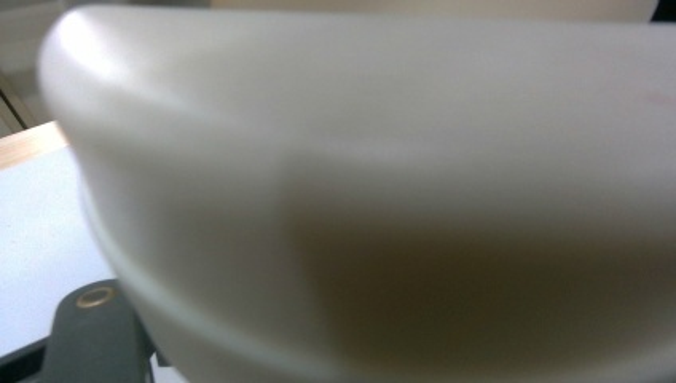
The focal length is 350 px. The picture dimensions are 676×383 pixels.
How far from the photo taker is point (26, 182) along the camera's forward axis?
19.9cm

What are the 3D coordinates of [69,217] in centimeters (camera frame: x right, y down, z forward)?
(-13.9, 1.4, 17.7)

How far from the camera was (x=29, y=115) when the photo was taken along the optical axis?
42.53 inches

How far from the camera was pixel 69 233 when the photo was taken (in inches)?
6.65

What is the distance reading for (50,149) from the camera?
0.269 m

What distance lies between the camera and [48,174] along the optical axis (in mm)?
206

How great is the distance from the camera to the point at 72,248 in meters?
0.162

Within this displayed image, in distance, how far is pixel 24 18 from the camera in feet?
3.273

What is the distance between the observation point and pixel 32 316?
0.442ft

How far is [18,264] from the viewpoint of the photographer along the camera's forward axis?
0.154m
